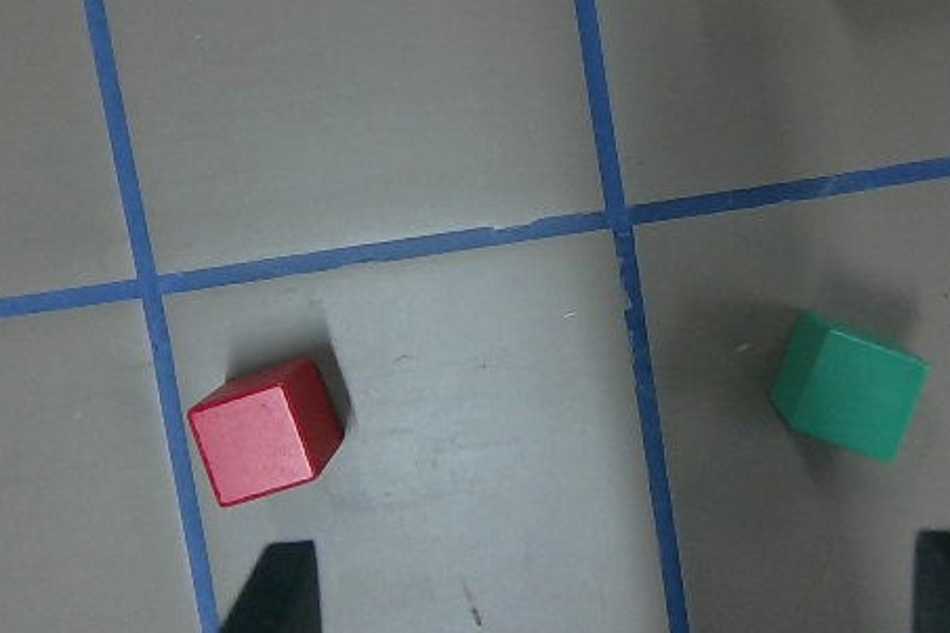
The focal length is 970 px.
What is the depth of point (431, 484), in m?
0.500
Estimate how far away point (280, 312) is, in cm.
49.4
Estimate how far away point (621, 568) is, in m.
0.500
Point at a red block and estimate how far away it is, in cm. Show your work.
Location: (267, 434)
Endpoints: (202, 453), (333, 409)
Apparent size = √((333 - 202)² + (453 - 409)²) = 138 px
Actual size ≈ 6.5 cm
Distance from the camera = focal length × actual size / apparent size = 970 × 6.5 / 138 = 45.7 cm
